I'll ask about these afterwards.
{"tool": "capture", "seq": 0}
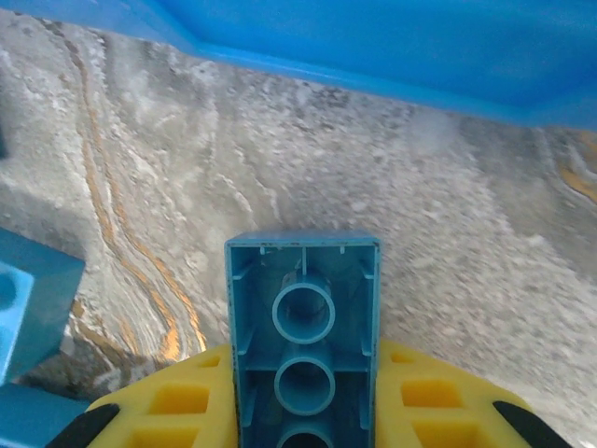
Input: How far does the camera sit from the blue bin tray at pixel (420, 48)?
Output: Approximately 56 millimeters
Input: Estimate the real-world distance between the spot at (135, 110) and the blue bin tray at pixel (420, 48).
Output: Approximately 81 millimeters
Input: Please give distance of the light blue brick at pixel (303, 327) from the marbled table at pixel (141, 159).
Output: Approximately 67 millimeters
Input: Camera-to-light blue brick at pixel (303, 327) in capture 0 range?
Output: Approximately 81 millimeters
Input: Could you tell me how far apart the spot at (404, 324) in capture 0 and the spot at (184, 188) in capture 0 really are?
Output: Approximately 73 millimeters
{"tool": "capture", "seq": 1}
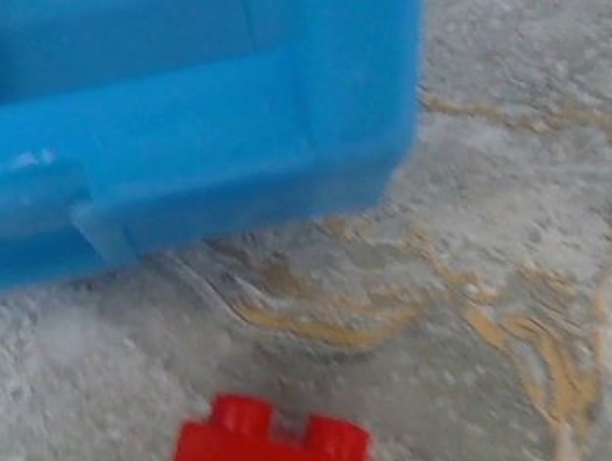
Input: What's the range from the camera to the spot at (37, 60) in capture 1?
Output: Approximately 138 millimeters
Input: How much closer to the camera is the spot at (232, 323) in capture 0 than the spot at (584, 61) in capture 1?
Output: 70 millimeters
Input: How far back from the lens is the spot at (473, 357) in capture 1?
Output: Approximately 131 millimeters
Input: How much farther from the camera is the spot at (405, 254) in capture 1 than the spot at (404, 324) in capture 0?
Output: 35 millimeters
